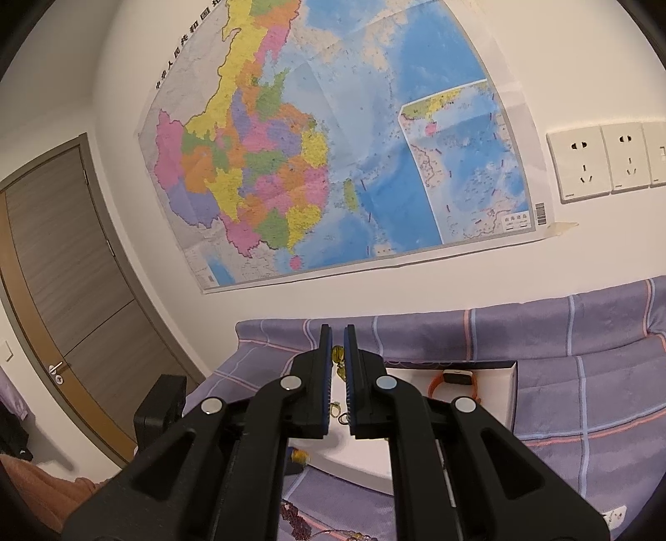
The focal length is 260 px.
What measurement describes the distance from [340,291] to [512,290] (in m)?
0.301

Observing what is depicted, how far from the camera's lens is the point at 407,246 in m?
0.361

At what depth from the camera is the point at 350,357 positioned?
9.6 centimetres

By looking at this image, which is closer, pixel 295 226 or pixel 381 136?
pixel 381 136

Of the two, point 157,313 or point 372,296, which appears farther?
point 157,313

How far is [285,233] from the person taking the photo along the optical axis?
468 millimetres

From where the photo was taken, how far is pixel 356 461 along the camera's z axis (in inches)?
9.89

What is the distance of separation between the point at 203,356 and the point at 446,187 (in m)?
1.536

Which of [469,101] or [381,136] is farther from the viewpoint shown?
[381,136]

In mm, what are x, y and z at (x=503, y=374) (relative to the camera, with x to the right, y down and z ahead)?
(215, 136, 255)

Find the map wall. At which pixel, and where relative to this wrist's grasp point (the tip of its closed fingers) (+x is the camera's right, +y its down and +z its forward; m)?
(333, 146), offset (-0.004, -0.210, 0.205)

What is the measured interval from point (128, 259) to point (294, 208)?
1361 mm

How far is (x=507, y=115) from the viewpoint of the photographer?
0.674ft

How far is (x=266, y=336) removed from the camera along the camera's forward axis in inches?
25.47

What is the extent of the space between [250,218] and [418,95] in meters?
0.386

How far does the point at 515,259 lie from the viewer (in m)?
0.286

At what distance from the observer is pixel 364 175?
1.107 ft

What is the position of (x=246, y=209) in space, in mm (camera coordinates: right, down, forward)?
(-181, -120, 489)
